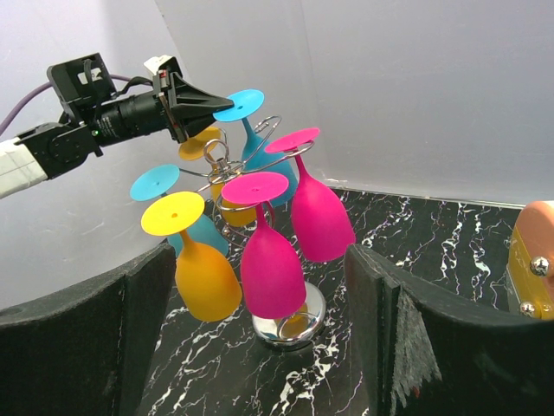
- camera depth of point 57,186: 0.78m
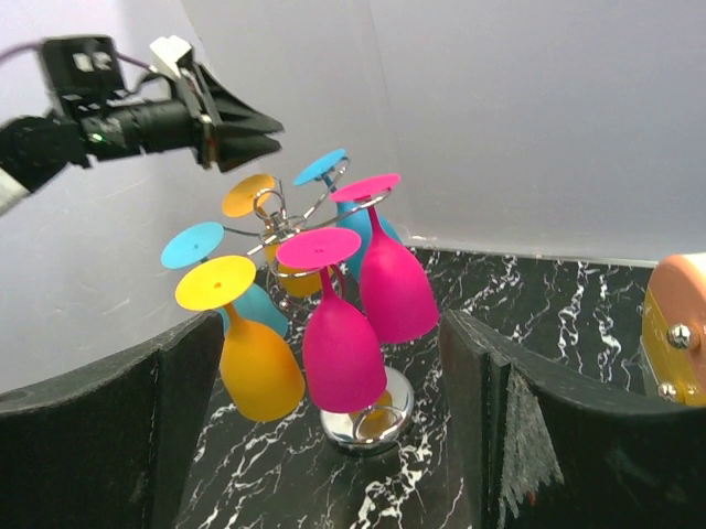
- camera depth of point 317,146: 0.96m
